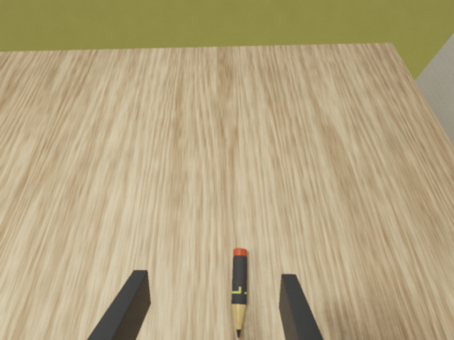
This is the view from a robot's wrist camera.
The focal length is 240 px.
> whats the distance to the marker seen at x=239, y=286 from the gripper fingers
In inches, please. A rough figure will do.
I'd put it at 7 inches.
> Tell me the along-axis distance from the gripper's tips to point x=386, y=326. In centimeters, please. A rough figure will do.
It's 12 centimeters.
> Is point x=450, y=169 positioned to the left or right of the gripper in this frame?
Right.
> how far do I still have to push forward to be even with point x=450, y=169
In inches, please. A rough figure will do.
About 11 inches along the axis.
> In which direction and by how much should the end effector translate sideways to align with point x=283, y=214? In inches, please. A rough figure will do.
Close to 3 inches right.
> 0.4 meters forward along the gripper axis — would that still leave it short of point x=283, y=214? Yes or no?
no
